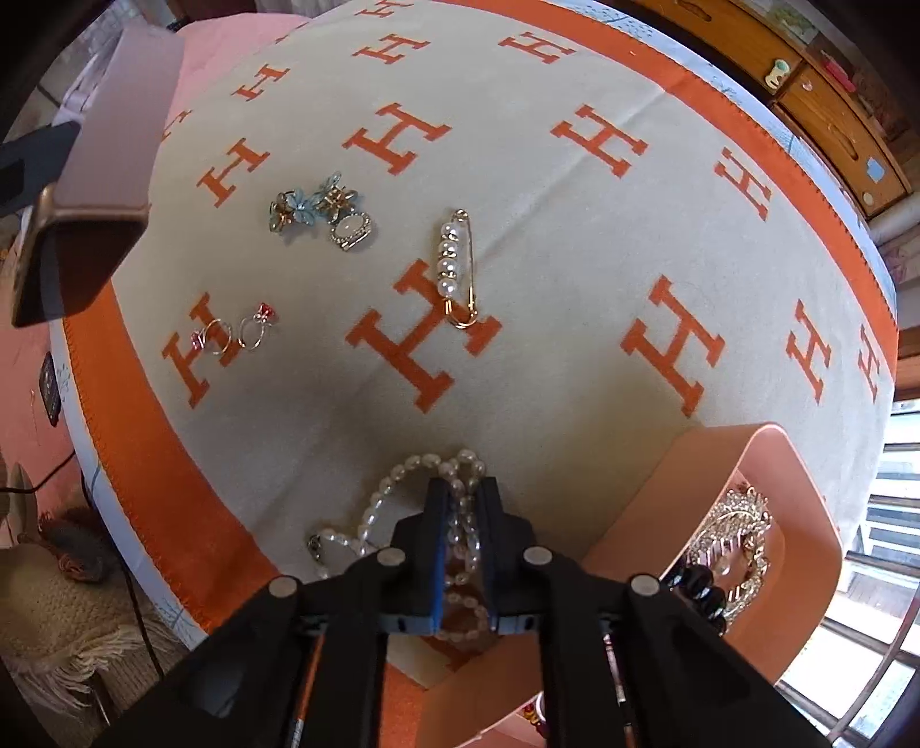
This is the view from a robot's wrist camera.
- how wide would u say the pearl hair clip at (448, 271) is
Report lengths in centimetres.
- 1.5cm
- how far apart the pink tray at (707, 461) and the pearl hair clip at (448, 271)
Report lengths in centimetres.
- 11.9cm
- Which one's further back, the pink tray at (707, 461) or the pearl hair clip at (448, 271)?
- the pearl hair clip
